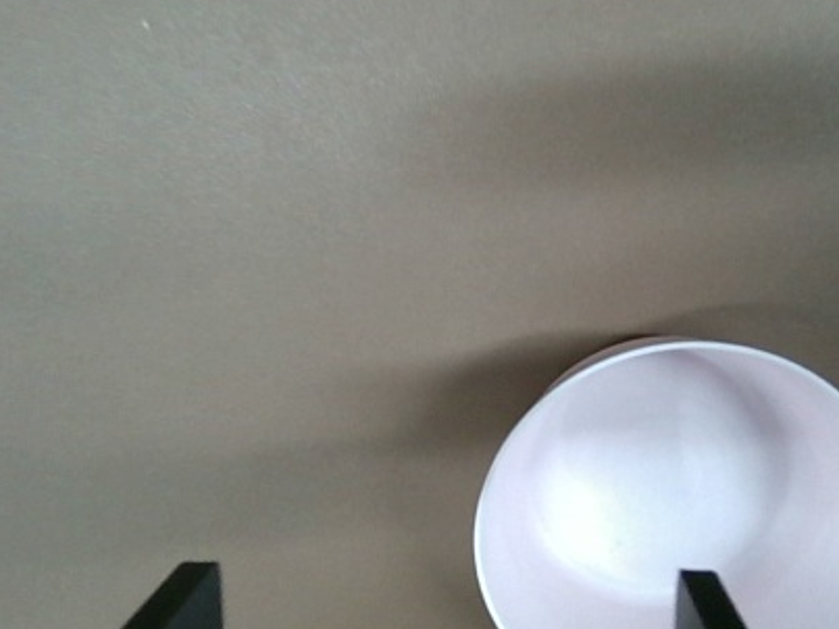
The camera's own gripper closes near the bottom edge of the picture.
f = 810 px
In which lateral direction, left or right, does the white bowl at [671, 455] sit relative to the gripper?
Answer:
Right.
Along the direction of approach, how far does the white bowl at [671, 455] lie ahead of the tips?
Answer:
0.099 meters.
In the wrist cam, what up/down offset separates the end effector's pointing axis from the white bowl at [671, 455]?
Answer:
Up: 0.007 meters.
